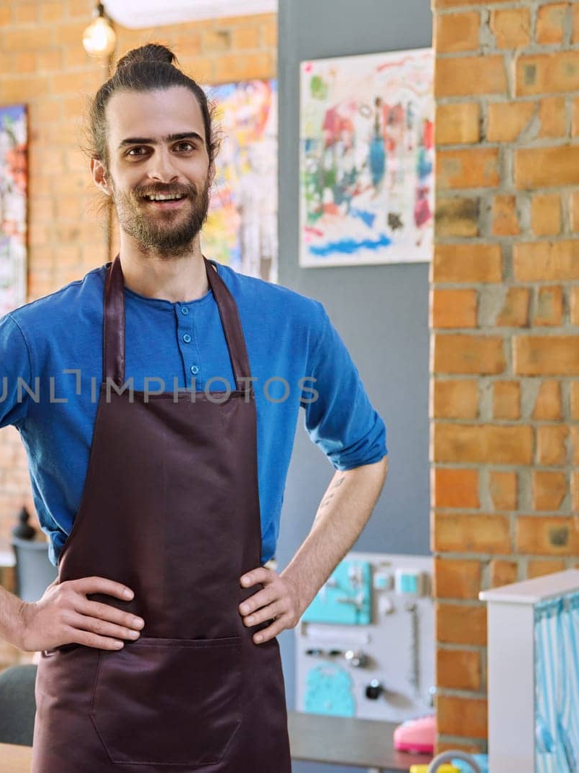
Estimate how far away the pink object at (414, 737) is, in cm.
271.7
